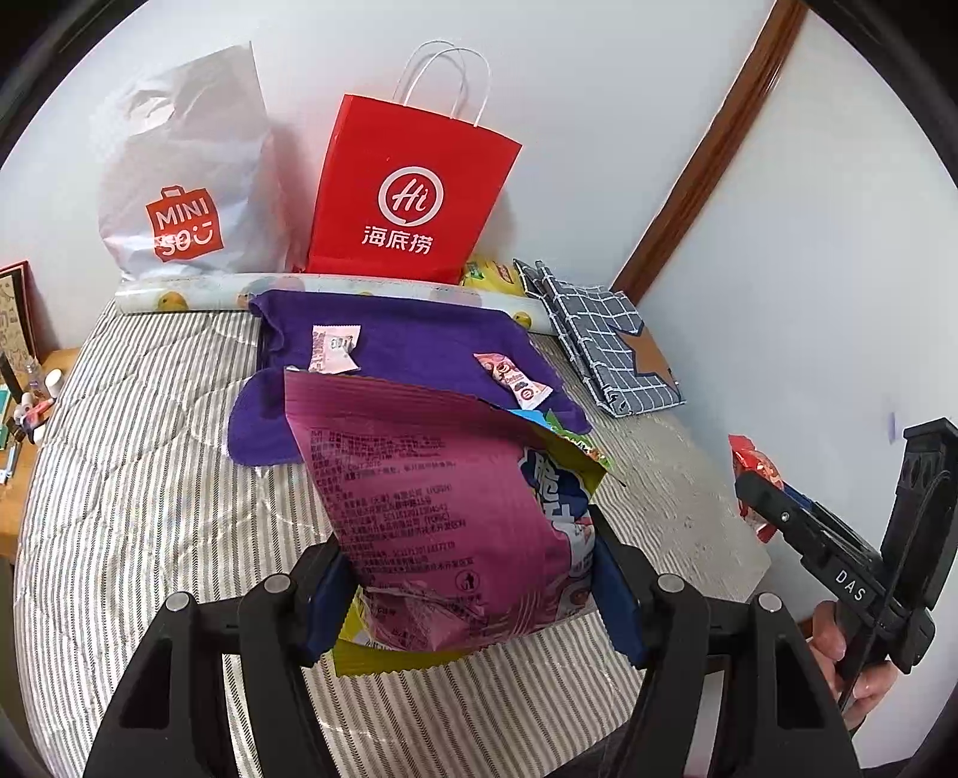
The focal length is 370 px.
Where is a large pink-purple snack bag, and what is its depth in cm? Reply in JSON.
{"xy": [454, 549], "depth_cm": 8.4}
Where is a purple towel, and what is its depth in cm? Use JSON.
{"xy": [411, 342], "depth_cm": 43.9}
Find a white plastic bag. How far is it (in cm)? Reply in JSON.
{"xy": [211, 160], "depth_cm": 23.0}
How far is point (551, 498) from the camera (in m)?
0.096
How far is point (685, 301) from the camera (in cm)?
67.5
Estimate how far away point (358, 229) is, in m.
0.415
